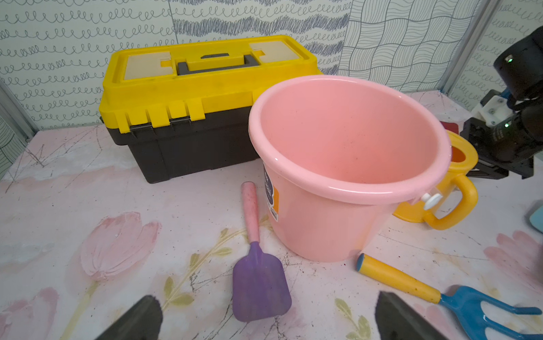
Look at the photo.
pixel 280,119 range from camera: 32 cm
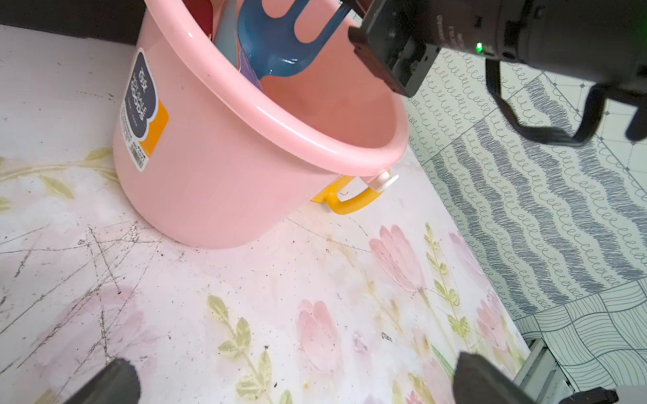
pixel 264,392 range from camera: 28 cm
